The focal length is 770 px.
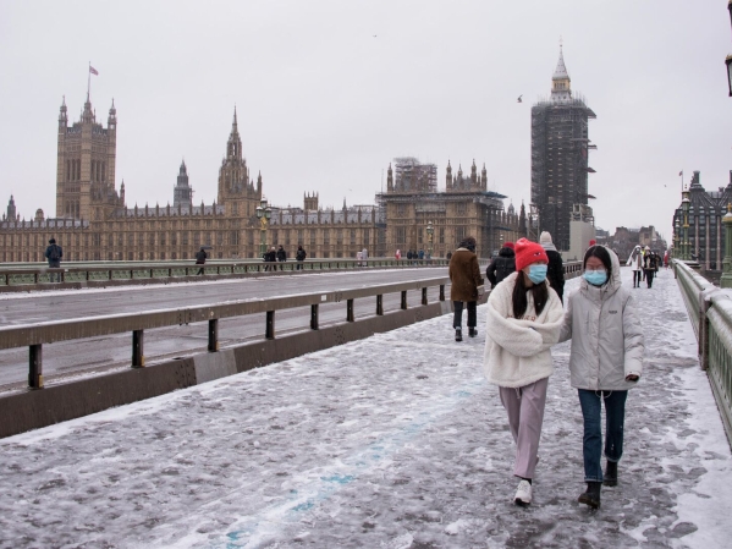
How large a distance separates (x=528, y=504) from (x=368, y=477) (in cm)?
125

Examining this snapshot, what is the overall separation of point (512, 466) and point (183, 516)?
103 inches

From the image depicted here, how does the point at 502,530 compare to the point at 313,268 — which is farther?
the point at 313,268

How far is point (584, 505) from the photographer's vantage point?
17.0 feet

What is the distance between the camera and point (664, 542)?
14.8 feet

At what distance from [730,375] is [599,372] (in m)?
2.43

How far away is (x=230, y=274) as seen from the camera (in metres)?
37.1

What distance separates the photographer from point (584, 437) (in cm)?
526

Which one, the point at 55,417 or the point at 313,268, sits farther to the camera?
the point at 313,268

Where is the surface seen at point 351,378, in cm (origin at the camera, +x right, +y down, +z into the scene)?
(-19, 137, 1007)

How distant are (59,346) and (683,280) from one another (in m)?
18.6

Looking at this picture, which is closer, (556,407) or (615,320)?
(615,320)

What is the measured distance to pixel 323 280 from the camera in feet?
116

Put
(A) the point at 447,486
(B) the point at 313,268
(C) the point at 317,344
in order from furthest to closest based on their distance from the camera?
(B) the point at 313,268, (C) the point at 317,344, (A) the point at 447,486

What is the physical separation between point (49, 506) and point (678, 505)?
419 centimetres

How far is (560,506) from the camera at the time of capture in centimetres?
517

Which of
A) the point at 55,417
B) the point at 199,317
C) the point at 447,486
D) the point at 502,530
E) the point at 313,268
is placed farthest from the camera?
the point at 313,268

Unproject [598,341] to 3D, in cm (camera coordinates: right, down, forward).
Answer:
(162, 47, 530)

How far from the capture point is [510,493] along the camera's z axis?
17.9 feet

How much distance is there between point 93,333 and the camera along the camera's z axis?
8122 mm

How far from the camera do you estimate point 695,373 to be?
1047cm

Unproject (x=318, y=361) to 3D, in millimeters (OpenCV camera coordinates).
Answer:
(-714, 1304, 11517)

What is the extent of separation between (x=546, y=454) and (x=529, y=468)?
134 centimetres
